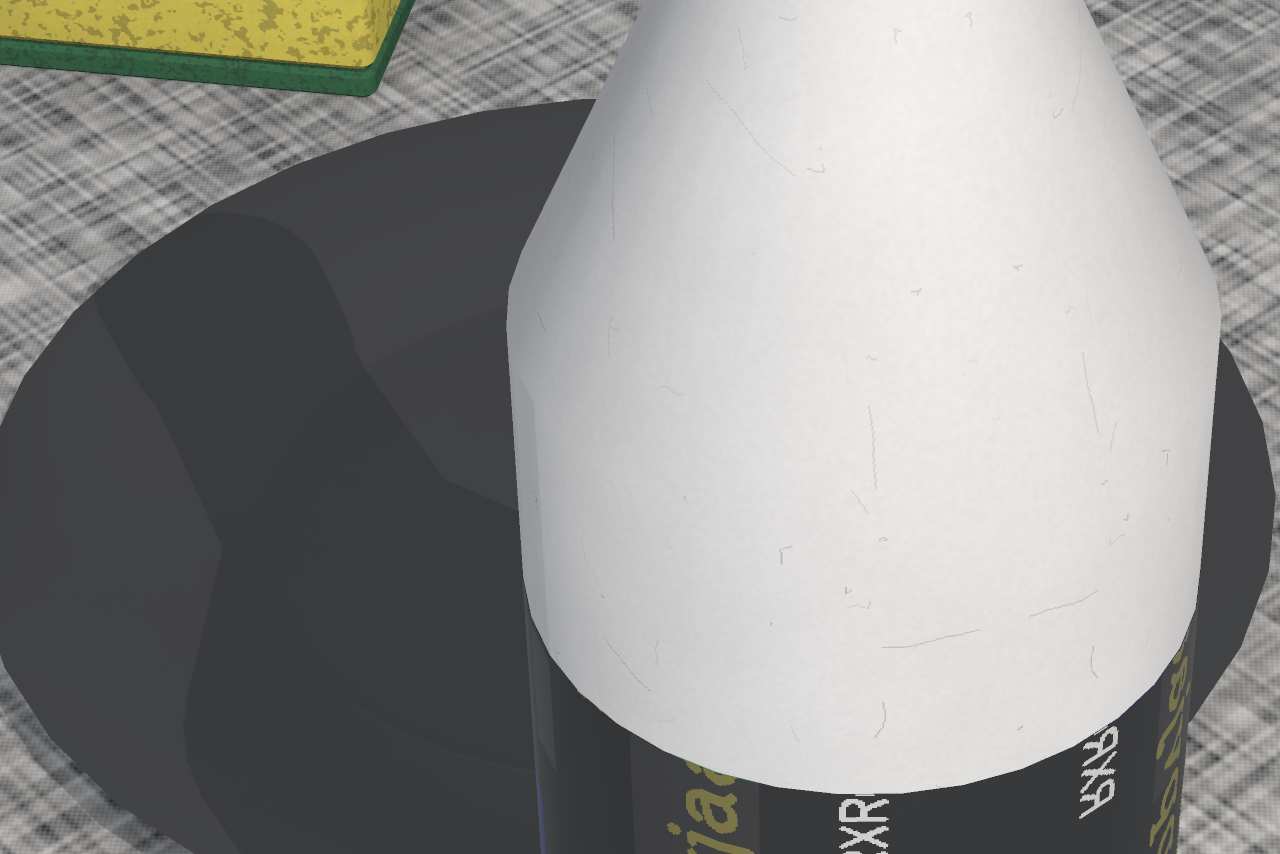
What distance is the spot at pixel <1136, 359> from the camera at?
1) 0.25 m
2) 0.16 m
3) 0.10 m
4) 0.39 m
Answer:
4
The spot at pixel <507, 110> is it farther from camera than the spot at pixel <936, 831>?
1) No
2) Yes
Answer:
2
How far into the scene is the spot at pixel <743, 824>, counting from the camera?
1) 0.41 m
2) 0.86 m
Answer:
1
